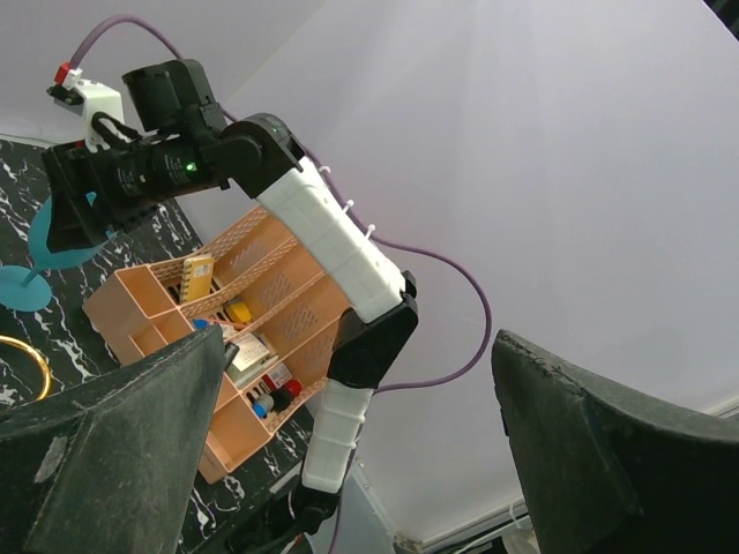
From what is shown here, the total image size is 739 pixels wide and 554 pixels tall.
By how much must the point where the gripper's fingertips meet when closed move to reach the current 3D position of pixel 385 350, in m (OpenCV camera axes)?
(0.027, 0.056, 0.337)

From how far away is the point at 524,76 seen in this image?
0.758 meters

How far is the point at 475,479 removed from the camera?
86.3cm

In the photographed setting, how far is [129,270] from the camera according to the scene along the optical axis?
657mm

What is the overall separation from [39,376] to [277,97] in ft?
2.268

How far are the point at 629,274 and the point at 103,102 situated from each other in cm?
76.7

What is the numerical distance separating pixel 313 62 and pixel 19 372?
74.6 cm

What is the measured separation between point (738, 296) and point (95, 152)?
2.897 ft

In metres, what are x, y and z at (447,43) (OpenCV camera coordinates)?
(0.155, -0.425, 0.806)

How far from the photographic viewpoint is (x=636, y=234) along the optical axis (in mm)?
719

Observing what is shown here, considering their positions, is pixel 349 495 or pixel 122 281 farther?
pixel 349 495

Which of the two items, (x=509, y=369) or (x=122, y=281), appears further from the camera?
(x=122, y=281)

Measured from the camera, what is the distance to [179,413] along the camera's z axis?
11.3 cm

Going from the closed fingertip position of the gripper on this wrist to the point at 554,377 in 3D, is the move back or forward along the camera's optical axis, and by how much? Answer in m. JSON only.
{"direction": "back", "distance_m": 0.050}

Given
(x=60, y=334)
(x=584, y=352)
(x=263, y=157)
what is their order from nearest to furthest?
(x=263, y=157)
(x=60, y=334)
(x=584, y=352)

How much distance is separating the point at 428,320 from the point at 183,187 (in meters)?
0.547

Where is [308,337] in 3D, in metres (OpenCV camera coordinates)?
(-0.103, 0.113, 0.893)

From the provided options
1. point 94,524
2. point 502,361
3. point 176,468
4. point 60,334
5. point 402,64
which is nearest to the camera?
point 94,524

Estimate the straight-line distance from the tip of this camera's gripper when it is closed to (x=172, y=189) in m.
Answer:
0.362

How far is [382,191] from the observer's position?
0.876m

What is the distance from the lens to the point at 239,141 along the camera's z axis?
0.398 meters

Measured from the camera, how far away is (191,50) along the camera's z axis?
839 mm

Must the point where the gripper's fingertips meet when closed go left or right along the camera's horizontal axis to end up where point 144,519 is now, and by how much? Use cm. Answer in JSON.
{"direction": "left", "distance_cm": 4.5}

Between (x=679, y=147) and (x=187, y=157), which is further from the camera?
(x=679, y=147)

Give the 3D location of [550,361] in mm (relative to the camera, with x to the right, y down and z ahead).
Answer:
(45, 20, 108)

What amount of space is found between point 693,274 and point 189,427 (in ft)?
2.659

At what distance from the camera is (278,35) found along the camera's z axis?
3.053ft
